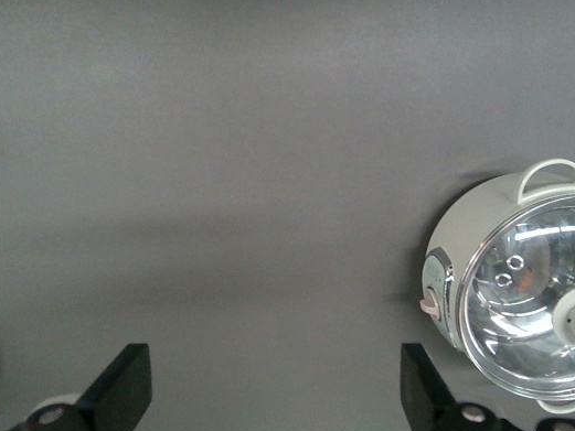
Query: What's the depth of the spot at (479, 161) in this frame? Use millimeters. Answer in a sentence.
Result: The spot at (479, 161) appears at a camera distance of 545 mm.
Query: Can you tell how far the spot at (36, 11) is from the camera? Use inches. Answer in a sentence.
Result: The spot at (36, 11) is at a depth of 19.9 in.
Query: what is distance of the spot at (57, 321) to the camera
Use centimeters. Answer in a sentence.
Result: In camera coordinates, the spot at (57, 321) has a depth of 61.5 cm.
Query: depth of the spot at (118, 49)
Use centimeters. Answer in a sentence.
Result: Measured from the camera, the spot at (118, 49) is 51.5 cm away.
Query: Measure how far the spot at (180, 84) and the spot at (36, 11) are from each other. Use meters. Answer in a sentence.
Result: The spot at (180, 84) and the spot at (36, 11) sit about 0.187 m from each other.
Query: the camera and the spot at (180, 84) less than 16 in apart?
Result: No
